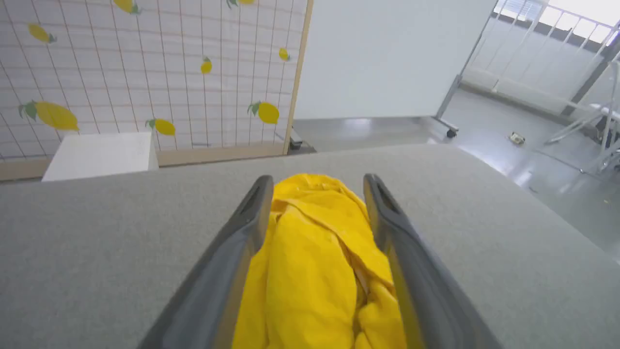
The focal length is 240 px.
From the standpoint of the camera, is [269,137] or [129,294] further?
[269,137]

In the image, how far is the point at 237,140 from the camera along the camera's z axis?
89.8 centimetres

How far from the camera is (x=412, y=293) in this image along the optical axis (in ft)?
0.227

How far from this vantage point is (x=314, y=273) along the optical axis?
0.608ft

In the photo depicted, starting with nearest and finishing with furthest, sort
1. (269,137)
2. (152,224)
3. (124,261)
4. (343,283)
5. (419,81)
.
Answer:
(343,283)
(124,261)
(152,224)
(269,137)
(419,81)

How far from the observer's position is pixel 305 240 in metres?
0.203

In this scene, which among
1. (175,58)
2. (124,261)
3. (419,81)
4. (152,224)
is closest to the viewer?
(124,261)

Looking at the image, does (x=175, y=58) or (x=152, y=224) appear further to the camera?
(x=175, y=58)

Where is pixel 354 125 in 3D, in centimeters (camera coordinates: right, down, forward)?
(27.2, -23.6, 140.8)

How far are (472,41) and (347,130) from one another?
0.914 metres

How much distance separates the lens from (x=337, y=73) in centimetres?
111.1

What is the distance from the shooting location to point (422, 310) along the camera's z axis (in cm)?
6.4

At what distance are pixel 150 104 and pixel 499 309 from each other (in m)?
0.881

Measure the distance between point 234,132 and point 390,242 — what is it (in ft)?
2.796

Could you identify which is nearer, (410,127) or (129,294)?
(129,294)

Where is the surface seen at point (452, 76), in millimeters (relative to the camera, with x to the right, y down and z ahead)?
(907, -561, 1471)

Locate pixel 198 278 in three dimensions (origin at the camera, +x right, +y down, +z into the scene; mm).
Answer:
(-29, 30, 63)

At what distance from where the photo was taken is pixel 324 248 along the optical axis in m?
0.199

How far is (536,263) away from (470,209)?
112 millimetres

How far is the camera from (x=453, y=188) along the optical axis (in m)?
0.431

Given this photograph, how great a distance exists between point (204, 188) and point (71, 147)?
2.000 ft

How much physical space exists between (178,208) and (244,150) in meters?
0.678

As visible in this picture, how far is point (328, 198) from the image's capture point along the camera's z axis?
0.975 ft
